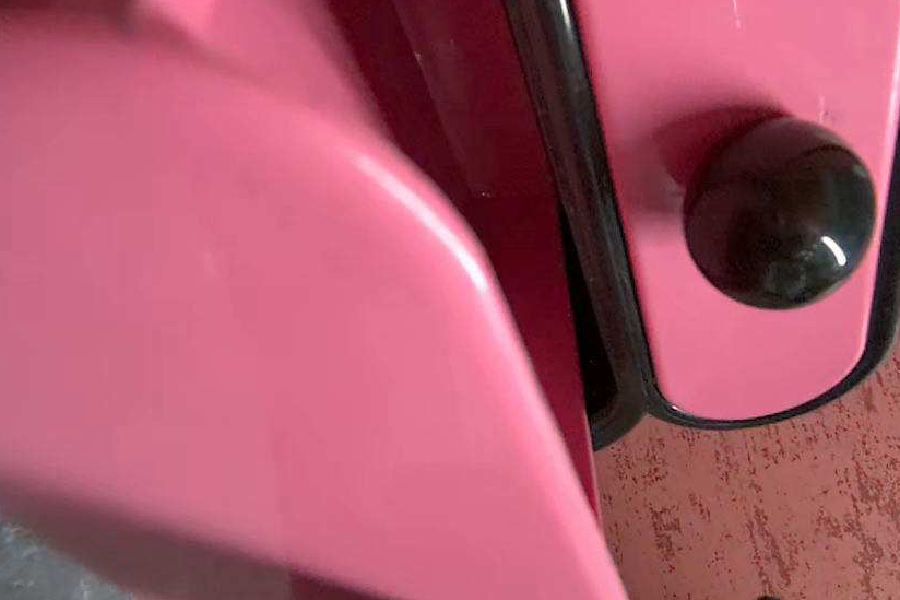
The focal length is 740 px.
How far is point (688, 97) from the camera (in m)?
0.12
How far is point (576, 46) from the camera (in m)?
0.12
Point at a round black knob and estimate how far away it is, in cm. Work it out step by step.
Pixel: (783, 191)
Edge pixels: (713, 155), (847, 276)
Size in pixels = √((847 − 713)² + (276 − 155)²) = 181 px
Physical size ≈ 2.8 cm
Distance from the camera = focal length × physical size ÷ size in pixels = 740 × 2.8 ÷ 181 = 11.4 cm
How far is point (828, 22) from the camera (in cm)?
11.4
